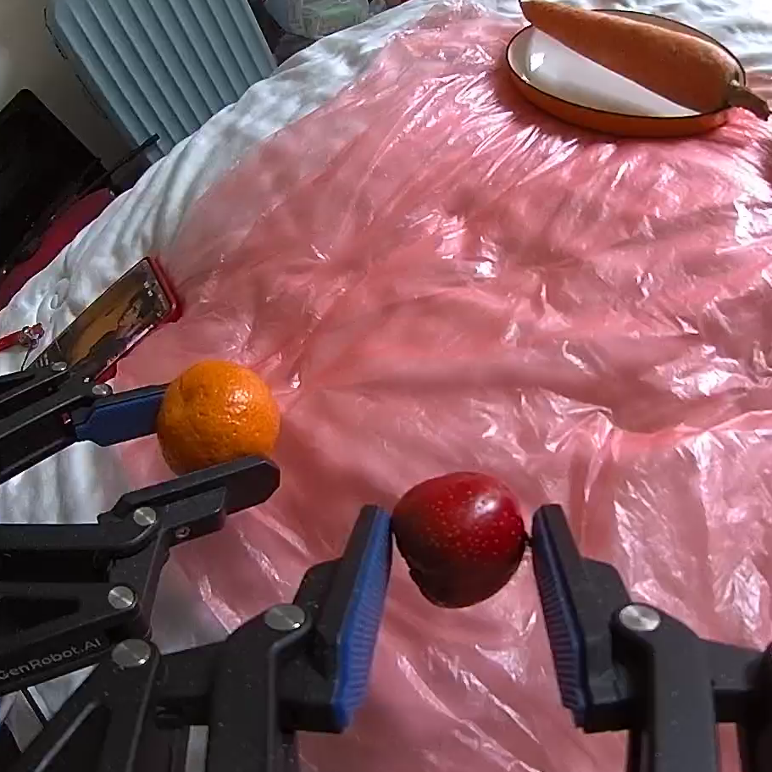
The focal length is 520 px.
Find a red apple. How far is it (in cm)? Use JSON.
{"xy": [460, 548], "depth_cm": 10.8}
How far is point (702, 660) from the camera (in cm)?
6.5
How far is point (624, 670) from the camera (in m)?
0.07
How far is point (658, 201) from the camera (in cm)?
24.1
